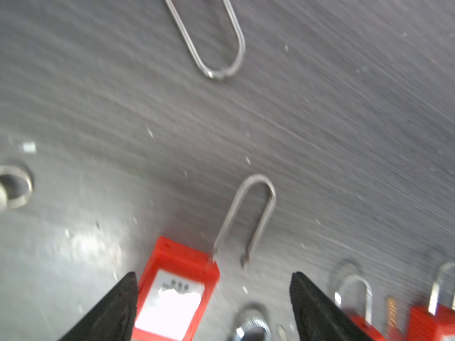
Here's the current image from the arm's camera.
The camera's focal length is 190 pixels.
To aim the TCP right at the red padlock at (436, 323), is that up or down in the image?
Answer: down
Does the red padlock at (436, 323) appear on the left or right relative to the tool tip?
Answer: right
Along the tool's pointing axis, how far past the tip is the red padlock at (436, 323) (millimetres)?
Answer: 20 millimeters
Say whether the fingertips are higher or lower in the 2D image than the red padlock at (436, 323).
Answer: higher
